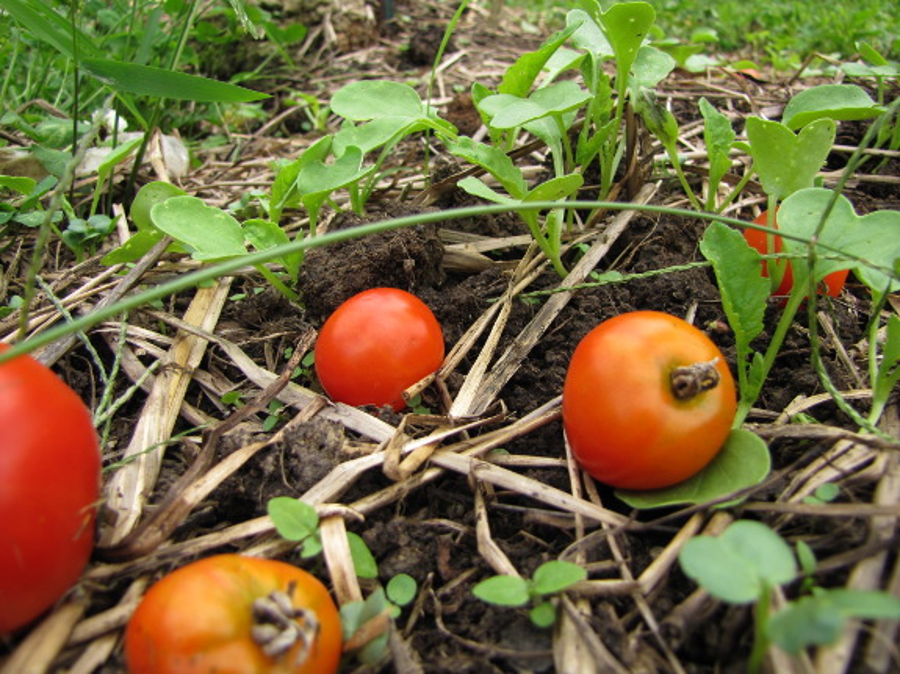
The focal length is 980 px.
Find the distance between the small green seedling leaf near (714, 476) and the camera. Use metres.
0.168

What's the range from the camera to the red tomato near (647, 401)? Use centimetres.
16.3

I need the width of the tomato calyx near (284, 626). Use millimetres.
11

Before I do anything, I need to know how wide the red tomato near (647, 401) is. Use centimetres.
3.0

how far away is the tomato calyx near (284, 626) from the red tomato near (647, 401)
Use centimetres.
6.8

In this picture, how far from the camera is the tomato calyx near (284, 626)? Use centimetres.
14.2

